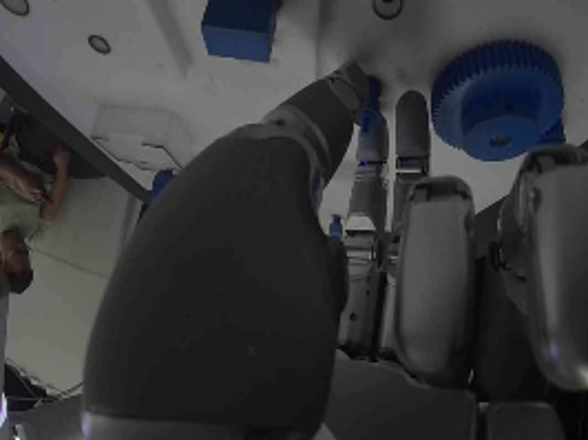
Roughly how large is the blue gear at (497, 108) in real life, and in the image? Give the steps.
Actual size ~ 4.9 cm
Edge pixels: (497, 40), (497, 160)
Size in pixels = 160 - 40 = 120 px
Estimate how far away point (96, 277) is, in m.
1.650
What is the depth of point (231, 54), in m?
0.093
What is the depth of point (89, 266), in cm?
165.6
